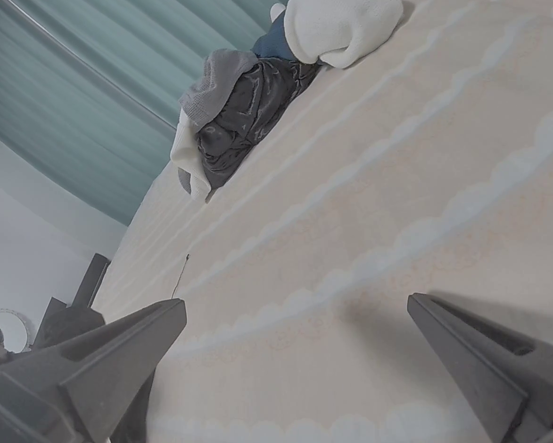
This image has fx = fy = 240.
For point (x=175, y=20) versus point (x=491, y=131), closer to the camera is point (x=491, y=131).
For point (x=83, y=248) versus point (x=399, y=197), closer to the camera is point (x=399, y=197).
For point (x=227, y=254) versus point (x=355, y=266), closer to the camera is point (x=355, y=266).
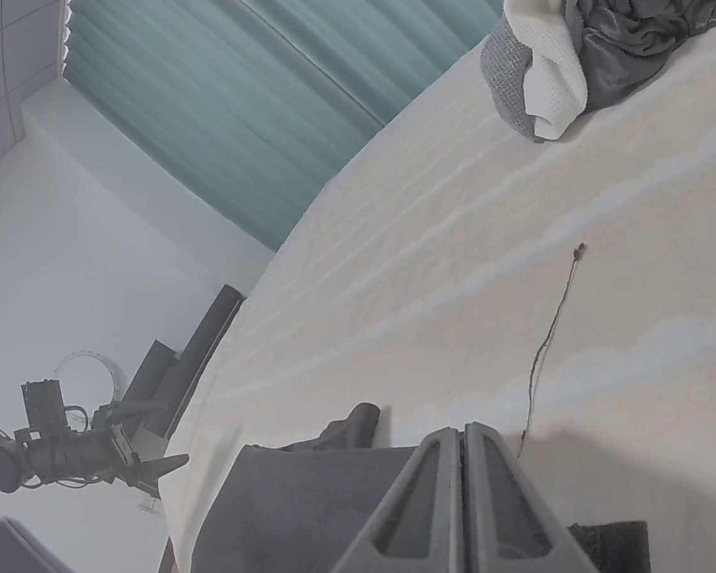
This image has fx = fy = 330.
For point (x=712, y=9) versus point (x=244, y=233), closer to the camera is point (x=712, y=9).
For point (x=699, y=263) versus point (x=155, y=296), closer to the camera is point (x=699, y=263).
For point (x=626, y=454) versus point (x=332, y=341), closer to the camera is point (x=626, y=454).
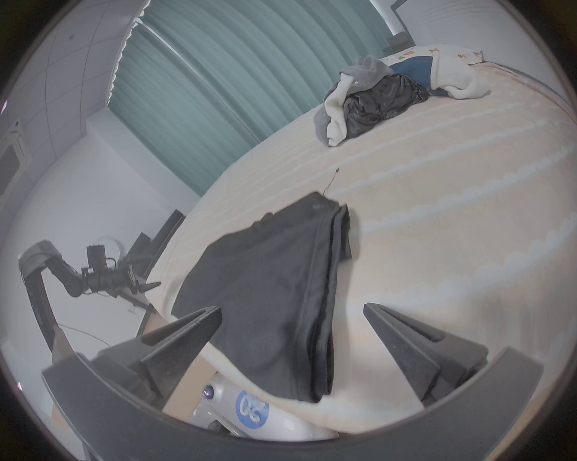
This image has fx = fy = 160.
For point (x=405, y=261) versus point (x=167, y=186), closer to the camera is point (x=405, y=261).
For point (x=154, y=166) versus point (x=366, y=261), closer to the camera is point (x=366, y=261).
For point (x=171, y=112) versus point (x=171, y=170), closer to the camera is point (x=171, y=112).
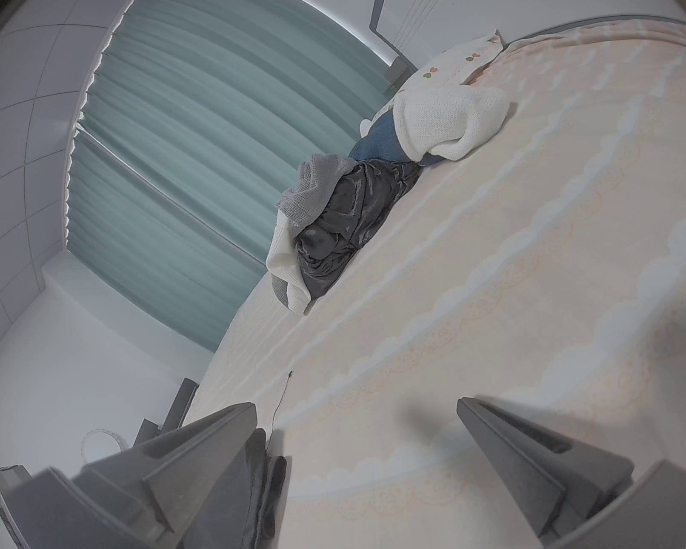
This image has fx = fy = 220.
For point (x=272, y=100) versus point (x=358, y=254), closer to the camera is point (x=358, y=254).
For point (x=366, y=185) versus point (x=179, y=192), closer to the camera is point (x=366, y=185).
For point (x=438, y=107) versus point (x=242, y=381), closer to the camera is point (x=438, y=107).
